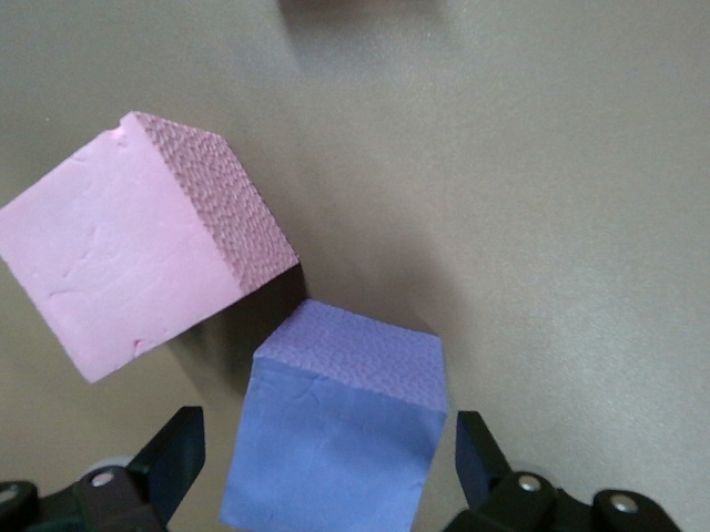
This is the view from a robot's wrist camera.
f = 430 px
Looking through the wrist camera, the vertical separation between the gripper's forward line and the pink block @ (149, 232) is 7.7 cm up.
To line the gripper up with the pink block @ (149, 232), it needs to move 4.9 cm to the left.
